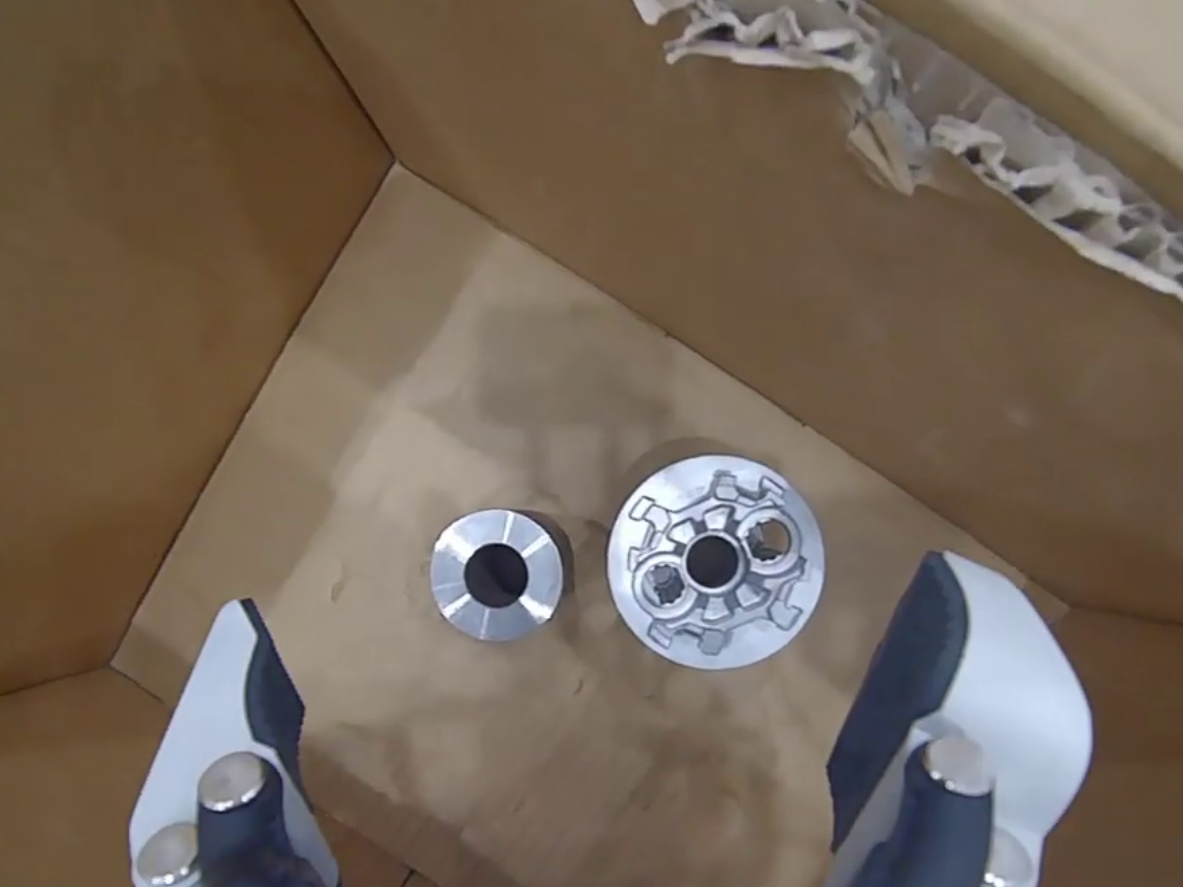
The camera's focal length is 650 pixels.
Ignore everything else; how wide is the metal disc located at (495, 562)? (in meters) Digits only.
0.037
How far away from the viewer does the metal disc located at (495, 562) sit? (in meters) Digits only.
0.186
